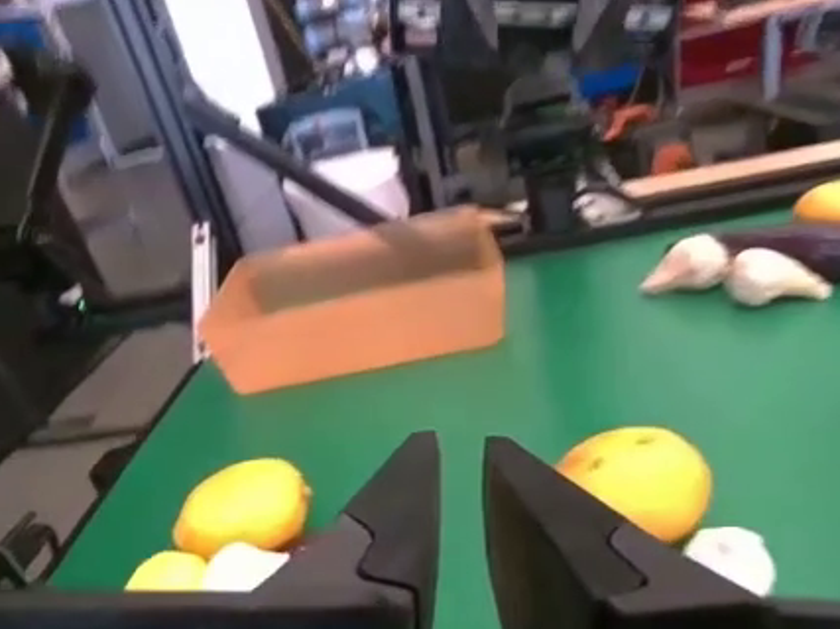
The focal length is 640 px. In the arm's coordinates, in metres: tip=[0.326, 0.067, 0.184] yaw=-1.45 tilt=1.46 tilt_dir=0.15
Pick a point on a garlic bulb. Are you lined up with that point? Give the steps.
Garlic bulb: pixel (768, 278)
Spot straight below the gripper: below the image
Gap right in the image ≈ 0.218 m
Gap up in the image ≈ 0.345 m
Image right, in the arm's axes = (cos(yaw), sin(yaw)) = (cos(-1.45), sin(-1.45)) = (0.121, -0.993)
Image up, in the arm's axes = (-sin(yaw), cos(yaw)) = (0.993, 0.121)
Move = gap right * image right + gap up * image up = 0.218 * (0.121, -0.993) + 0.345 * (0.993, 0.121) = (0.369, -0.175) m
Target = tip + move = (0.326, 0.067) + (0.369, -0.175) = (0.695, -0.108) m
Length of the move = sqrt(0.369^2 + (-0.175)^2) = 0.408 m
Lined up (within 0.02 m)? 0.408 >= 0.02, so no
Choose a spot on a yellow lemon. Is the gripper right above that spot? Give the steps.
Yellow lemon: pixel (248, 502)
Spot straight below the gripper: below the image
Gap right in the image ≈ -0.134 m
Gap up in the image ≈ 0.179 m
Image right, in the arm's axes = (cos(yaw), sin(yaw)) = (cos(-1.45), sin(-1.45)) = (0.121, -0.993)
Image up, in the arm's axes = (-sin(yaw), cos(yaw)) = (0.993, 0.121)
Move = gap right * image right + gap up * image up = -0.134 * (0.121, -0.993) + 0.179 * (0.993, 0.121) = (0.162, 0.155) m
Target = tip + move = (0.326, 0.067) + (0.162, 0.155) = (0.488, 0.222) m
Length of the move = sqrt(0.162^2 + 0.155^2) = 0.224 m
Lined up (within 0.02 m)? 0.224 >= 0.02, so no
